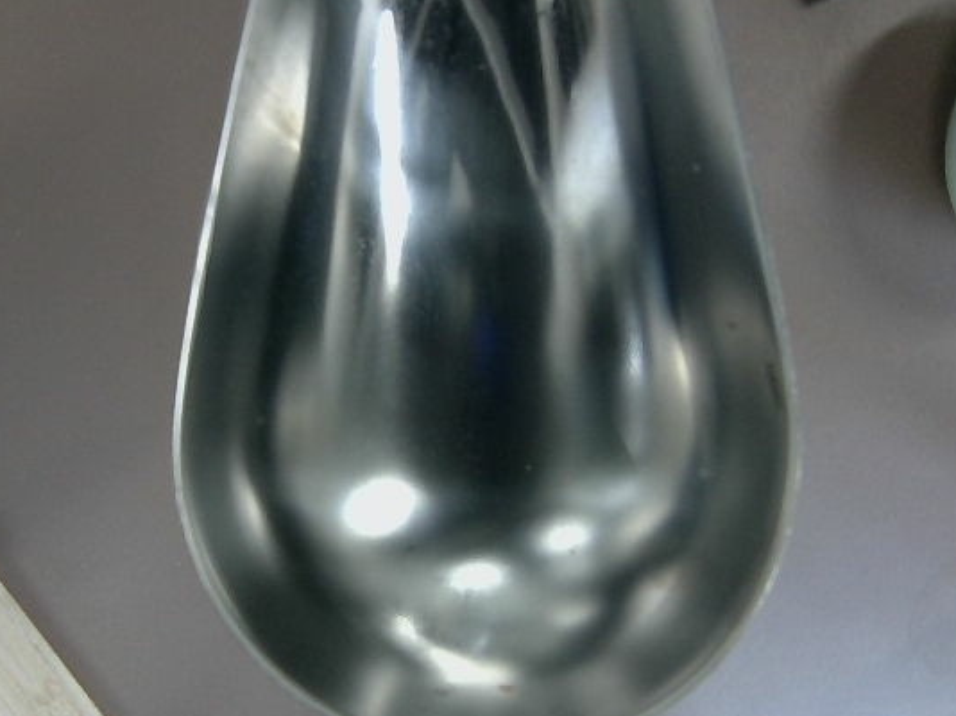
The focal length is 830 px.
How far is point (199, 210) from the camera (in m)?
0.33
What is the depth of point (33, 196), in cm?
32.0
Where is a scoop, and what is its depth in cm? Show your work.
Location: (384, 357)
Opposite edges: (179, 383), (788, 383)
Apparent span = 788 - 179 = 609 px
Actual span ≈ 9.9 cm
Distance = focal length * actual span / apparent span = 830 * 9.9 / 609 = 13.5 cm
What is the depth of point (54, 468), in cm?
33.8
